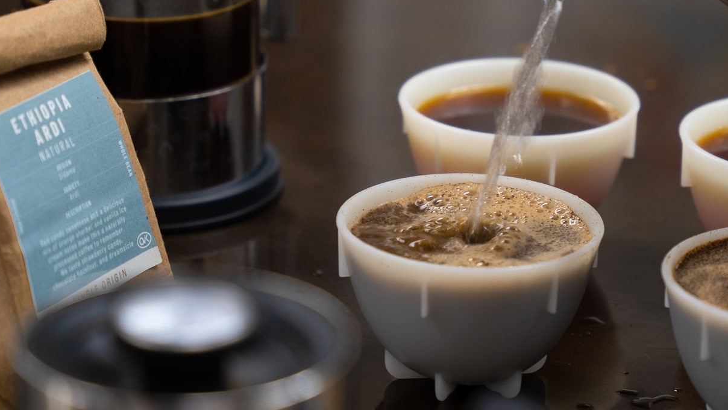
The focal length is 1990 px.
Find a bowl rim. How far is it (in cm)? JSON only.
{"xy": [480, 271], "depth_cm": 66.9}
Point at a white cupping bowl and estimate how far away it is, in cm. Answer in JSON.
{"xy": [463, 297], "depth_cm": 67.2}
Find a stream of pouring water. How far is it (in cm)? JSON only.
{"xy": [519, 108], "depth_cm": 80.9}
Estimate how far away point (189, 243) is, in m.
0.821
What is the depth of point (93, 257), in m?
0.710
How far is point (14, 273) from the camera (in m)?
0.685
